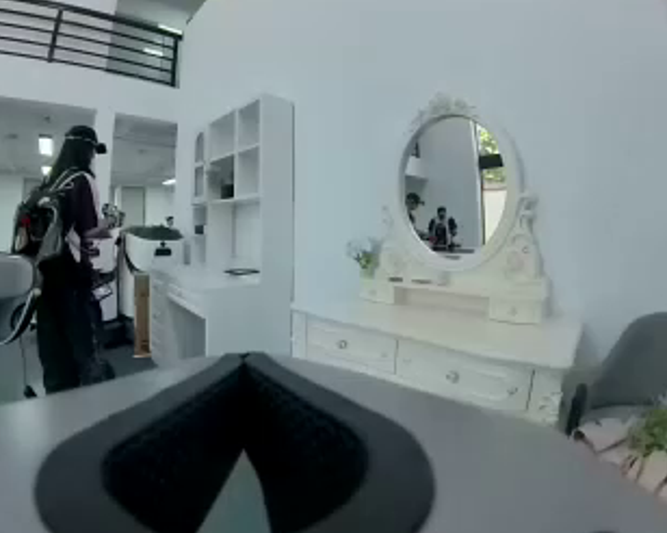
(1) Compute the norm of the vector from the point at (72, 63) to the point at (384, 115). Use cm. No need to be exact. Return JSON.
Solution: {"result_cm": 354}
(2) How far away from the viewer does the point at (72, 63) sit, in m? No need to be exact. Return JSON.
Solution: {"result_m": 2.39}
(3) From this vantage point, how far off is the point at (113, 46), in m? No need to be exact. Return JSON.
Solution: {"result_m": 2.66}
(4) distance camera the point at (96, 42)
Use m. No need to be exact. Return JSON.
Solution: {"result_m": 2.50}
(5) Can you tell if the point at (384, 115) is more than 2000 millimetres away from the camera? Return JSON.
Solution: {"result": false}
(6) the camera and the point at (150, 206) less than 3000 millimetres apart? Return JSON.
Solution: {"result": false}
